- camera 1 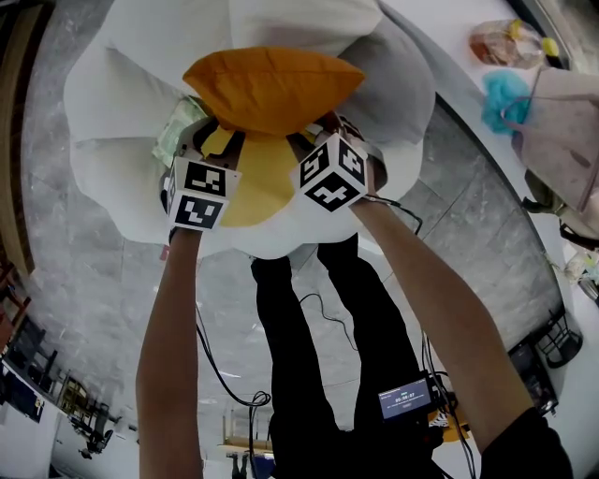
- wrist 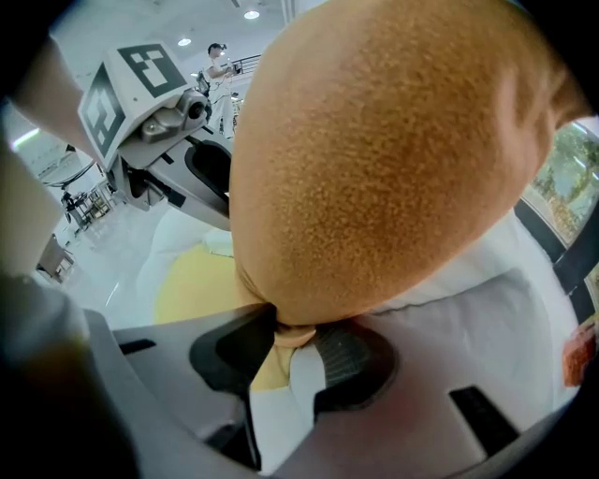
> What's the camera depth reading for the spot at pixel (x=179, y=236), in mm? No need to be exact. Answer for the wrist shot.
392 millimetres
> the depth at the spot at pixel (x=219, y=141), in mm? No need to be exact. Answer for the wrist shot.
129 millimetres
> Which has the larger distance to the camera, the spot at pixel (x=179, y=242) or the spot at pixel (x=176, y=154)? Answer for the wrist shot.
the spot at pixel (x=179, y=242)
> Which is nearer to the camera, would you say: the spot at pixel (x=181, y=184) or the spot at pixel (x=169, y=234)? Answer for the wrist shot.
the spot at pixel (x=181, y=184)
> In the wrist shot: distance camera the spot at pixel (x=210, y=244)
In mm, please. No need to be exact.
359 millimetres
